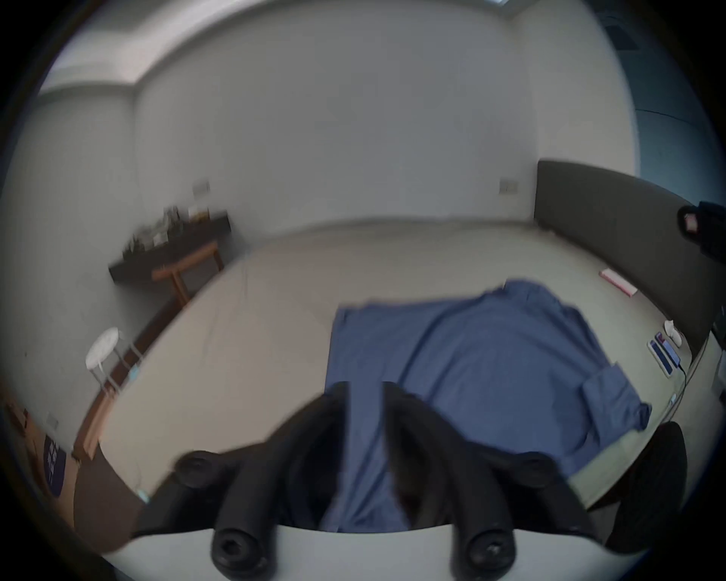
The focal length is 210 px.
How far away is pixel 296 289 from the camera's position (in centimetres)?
68.1

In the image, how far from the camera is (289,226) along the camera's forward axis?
136.6 cm

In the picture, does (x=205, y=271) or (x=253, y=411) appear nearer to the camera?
(x=253, y=411)

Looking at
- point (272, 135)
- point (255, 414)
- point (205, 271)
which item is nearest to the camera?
point (255, 414)

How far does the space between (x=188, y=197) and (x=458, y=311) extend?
189.2cm

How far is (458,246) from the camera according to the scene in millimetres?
875

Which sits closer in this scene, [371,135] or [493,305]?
[493,305]

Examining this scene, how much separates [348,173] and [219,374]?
1235mm

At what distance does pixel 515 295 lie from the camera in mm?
528

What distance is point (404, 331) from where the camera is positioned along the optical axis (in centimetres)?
47.2

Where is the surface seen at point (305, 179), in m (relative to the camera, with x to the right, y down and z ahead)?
(-0.363, -0.706, 1.202)

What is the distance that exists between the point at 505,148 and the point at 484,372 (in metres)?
1.526

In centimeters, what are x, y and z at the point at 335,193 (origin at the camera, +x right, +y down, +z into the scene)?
(-17.4, -61.5, 125.9)

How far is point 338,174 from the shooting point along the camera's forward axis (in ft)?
3.916

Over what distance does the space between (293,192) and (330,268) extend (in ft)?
2.569

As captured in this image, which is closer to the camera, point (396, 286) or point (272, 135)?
point (396, 286)

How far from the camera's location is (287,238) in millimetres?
1249

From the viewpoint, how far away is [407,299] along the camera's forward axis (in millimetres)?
580

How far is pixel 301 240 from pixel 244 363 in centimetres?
86.4

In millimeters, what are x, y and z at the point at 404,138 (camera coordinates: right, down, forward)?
(247, -923, 1072)

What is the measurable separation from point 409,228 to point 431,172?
1.422 feet

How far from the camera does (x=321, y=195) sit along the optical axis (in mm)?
1261

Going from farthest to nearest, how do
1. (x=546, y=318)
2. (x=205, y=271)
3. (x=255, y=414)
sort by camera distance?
(x=205, y=271), (x=546, y=318), (x=255, y=414)
